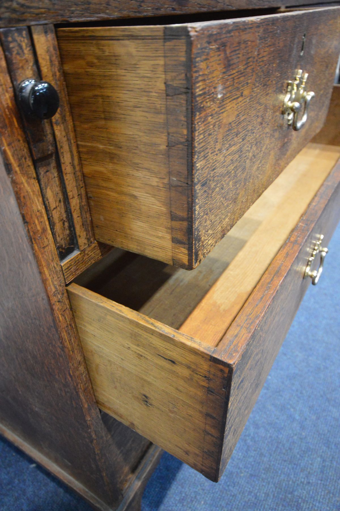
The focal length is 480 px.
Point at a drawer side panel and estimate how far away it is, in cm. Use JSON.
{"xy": [152, 379], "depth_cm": 42.2}
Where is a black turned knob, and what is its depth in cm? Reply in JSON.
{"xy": [38, 99], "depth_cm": 32.0}
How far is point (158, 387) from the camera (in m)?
0.423
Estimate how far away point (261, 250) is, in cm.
62.1
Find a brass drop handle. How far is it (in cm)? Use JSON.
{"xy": [297, 100], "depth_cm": 53.2}
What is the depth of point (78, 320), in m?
0.439
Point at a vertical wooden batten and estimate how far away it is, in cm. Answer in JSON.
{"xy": [64, 132], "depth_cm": 37.1}
